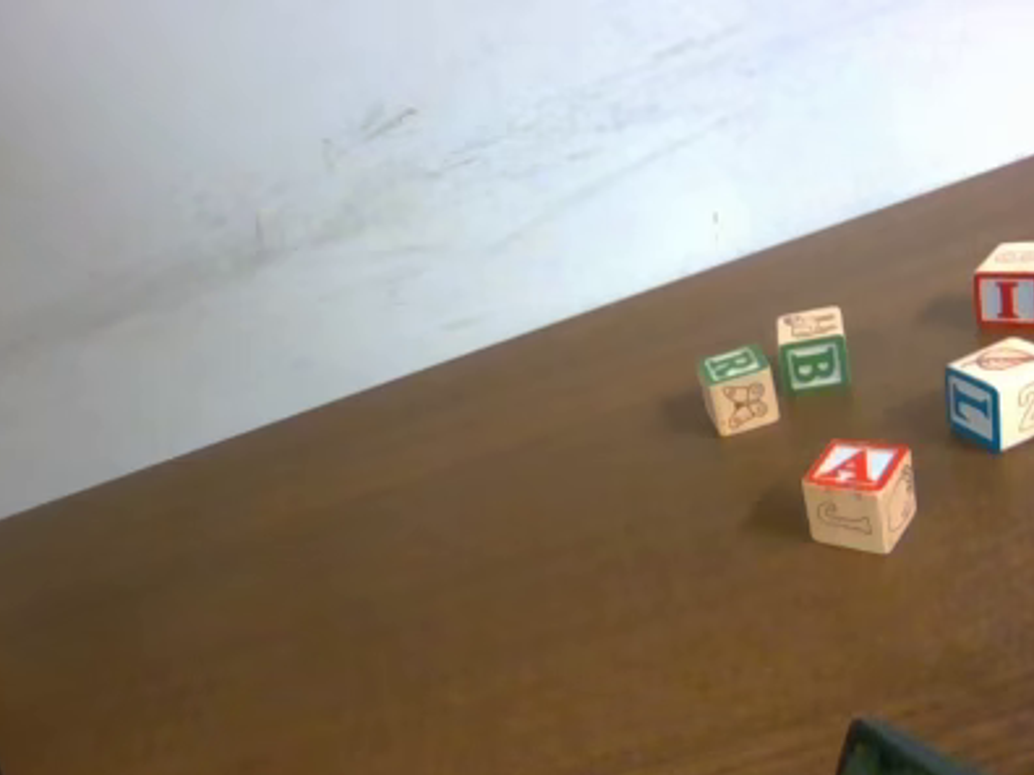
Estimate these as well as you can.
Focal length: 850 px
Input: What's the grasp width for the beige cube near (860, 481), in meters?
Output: about 0.040 m
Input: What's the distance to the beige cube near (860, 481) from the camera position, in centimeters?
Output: about 31.3 cm
